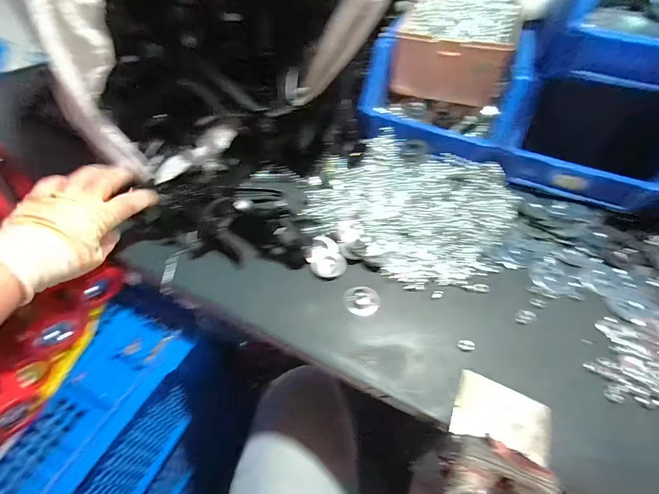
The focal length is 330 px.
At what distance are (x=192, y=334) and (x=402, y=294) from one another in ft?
0.88

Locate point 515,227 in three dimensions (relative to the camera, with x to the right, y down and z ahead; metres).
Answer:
(0.250, -0.026, 0.444)

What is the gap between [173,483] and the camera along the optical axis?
53.1cm

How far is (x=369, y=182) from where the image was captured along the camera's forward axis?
46.0 centimetres

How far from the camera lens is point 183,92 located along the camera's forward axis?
17.39 inches

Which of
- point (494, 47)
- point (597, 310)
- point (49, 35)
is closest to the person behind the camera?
point (49, 35)

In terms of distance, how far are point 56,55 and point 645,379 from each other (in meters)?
0.65

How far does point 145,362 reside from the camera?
15.16 inches

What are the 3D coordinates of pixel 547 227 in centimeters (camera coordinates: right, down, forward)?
(29.2, -2.6, 44.3)

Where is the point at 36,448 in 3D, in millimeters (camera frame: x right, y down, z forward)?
(-305, 210, 346)

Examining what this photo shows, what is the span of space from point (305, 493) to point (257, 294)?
0.23m

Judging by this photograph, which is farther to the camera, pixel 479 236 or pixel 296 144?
pixel 296 144

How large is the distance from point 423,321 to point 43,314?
400 mm

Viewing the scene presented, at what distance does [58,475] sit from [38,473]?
2.7 centimetres

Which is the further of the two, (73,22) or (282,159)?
(282,159)

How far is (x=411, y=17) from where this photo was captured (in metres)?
0.52

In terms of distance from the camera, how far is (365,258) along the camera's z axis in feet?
1.30

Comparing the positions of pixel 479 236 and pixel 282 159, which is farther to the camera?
pixel 282 159

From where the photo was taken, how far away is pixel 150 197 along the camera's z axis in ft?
1.26

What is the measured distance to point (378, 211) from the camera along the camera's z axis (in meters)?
0.43

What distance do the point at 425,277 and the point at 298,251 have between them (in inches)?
5.97

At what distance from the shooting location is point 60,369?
14.99 inches

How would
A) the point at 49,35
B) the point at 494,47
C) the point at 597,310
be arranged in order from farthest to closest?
1. the point at 494,47
2. the point at 597,310
3. the point at 49,35
